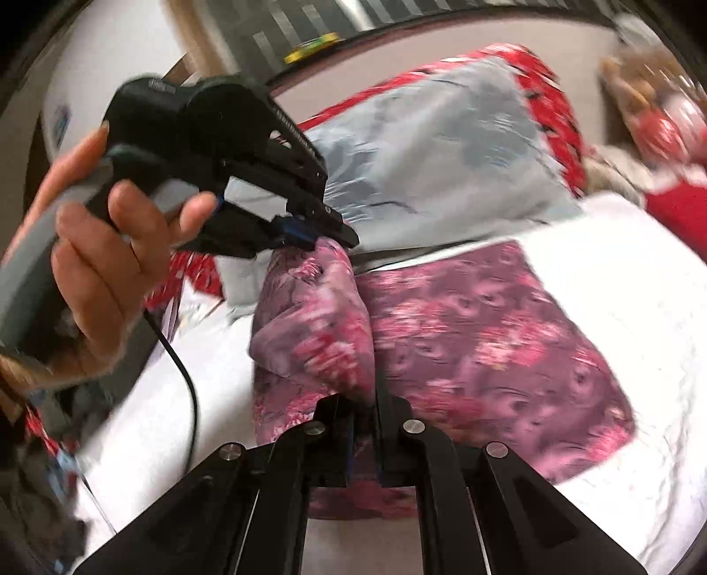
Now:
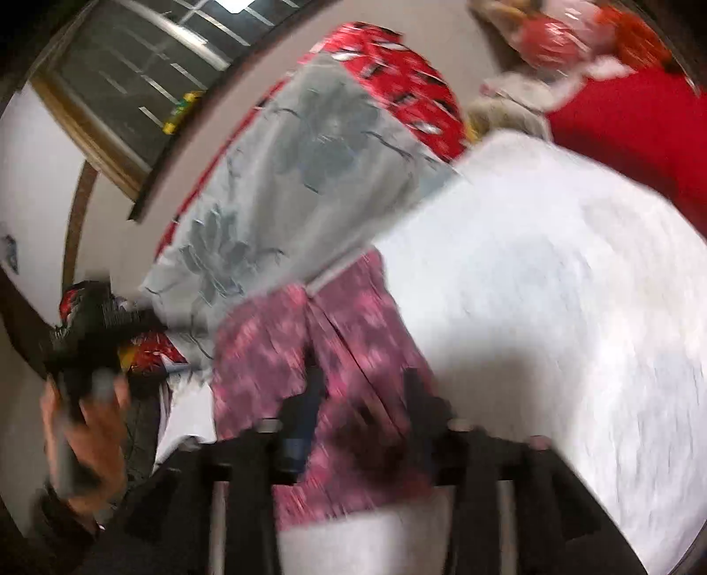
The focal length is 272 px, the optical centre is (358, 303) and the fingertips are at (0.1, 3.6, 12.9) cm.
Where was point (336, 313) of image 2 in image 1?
[484, 282]
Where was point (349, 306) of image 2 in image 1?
[504, 281]
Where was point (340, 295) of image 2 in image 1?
[487, 268]
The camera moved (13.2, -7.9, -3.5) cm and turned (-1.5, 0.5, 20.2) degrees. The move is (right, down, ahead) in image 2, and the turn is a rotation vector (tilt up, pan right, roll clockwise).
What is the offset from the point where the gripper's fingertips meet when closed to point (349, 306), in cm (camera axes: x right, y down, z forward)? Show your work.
In image 1: (504, 281)
Lens distortion: too large to triangulate
Depth by eye ≈ 27.0 cm
Right of the camera = (x - centre x) × depth / focal length = (349 - 358) × 27.0 / 272 = -0.9 cm
Down from the camera = (y - centre y) × depth / focal length = (306 - 303) × 27.0 / 272 = 0.3 cm
From the fingertips = (right, down, depth) - fingertips = (-0.9, 0.3, 27.0) - (0.1, 3.6, 12.9) = (-1.0, -3.3, 14.1) cm
Between the fingers? no
